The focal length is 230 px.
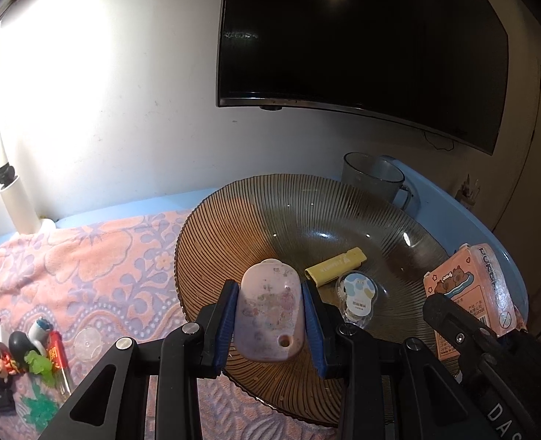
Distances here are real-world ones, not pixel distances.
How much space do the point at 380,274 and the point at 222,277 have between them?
187mm

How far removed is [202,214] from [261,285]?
107mm

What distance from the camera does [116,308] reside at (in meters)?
0.18

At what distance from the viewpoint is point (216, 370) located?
64 millimetres

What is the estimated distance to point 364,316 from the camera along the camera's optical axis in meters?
0.19

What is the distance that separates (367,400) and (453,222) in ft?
1.17

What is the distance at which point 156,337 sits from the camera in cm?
16.2

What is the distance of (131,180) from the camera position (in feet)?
1.04

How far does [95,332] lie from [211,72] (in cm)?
35.3

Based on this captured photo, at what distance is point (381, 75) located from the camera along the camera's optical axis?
9.53 inches

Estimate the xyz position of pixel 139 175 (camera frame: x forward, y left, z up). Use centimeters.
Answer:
(32.0, 21.2, 7.4)

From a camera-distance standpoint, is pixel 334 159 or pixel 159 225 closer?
pixel 159 225

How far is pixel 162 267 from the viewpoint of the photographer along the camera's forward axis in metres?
0.23

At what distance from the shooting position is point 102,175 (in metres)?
0.29

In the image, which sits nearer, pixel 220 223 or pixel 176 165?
pixel 220 223

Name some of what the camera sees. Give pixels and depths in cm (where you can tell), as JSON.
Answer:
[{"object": "yellow stick", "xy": [333, 267], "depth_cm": 23.8}, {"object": "ribbed amber glass bowl", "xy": [234, 217]}, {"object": "pale pink rounded plastic case", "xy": [269, 315], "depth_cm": 10.2}]

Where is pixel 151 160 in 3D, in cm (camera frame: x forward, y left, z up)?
(31.5, 18.7, 9.5)

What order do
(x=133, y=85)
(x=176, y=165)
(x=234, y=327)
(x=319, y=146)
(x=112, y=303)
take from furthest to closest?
1. (x=319, y=146)
2. (x=176, y=165)
3. (x=133, y=85)
4. (x=112, y=303)
5. (x=234, y=327)
